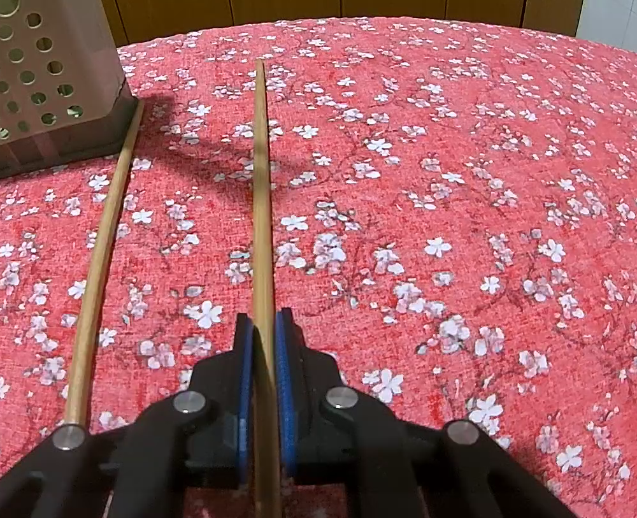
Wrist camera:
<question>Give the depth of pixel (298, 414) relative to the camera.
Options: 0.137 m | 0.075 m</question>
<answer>0.075 m</answer>
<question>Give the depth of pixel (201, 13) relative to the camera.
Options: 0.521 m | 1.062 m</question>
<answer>1.062 m</answer>
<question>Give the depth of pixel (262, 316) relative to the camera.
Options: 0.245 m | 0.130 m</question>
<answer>0.130 m</answer>
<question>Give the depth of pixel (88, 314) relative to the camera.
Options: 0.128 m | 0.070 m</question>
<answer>0.128 m</answer>
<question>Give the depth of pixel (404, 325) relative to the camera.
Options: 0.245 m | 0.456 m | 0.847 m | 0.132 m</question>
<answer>0.132 m</answer>
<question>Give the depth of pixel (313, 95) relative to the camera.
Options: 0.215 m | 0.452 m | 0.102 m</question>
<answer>0.215 m</answer>
